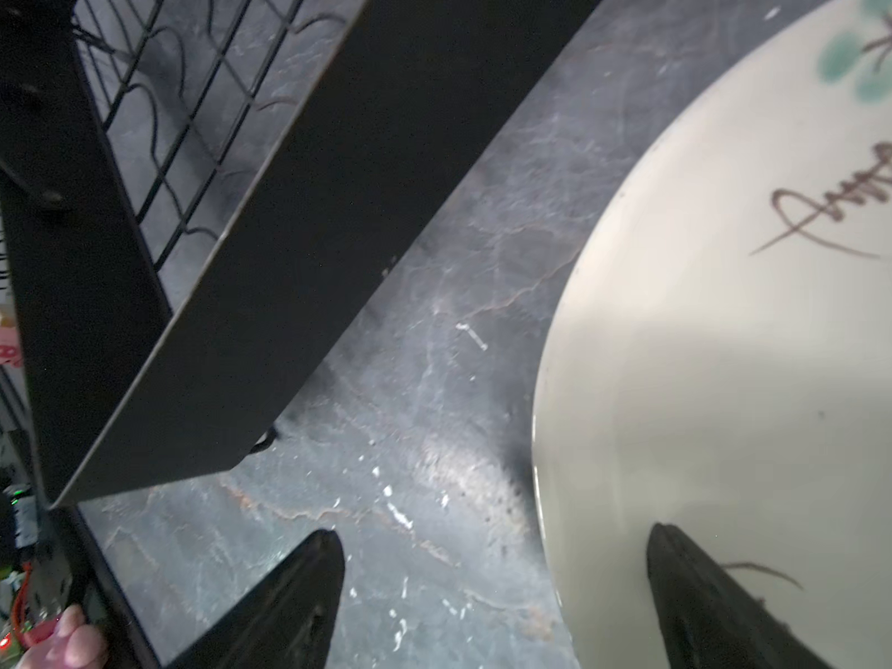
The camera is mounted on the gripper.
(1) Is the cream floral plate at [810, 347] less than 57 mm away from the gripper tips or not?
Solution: No.
